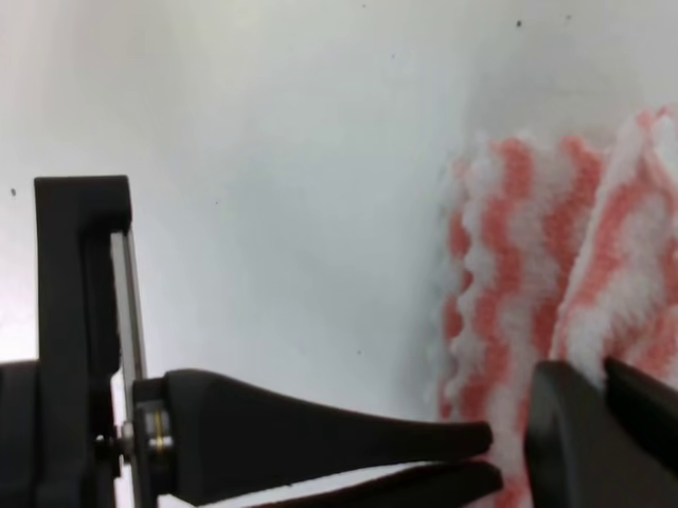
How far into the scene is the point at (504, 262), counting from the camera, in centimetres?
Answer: 13.9
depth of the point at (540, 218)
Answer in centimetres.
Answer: 13.6
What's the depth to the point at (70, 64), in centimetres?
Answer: 19.8
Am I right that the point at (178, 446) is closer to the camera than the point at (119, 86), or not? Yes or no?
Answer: Yes.
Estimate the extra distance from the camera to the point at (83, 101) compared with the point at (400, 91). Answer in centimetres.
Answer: 4.3
